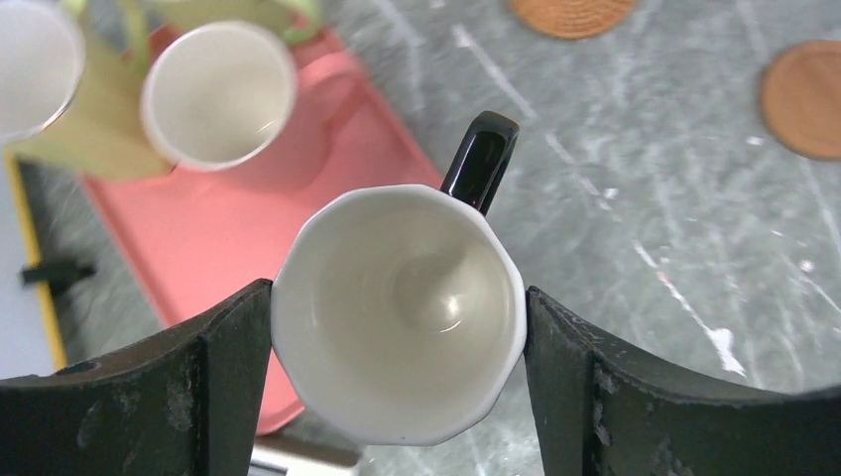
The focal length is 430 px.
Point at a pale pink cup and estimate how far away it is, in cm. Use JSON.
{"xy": [237, 121], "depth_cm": 28.8}
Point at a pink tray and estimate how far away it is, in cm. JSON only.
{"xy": [202, 233], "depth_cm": 32.1}
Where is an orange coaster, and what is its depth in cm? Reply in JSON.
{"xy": [801, 81], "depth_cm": 30.7}
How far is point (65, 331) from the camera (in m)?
0.318
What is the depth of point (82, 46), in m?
0.222
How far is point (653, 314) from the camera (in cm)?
29.7
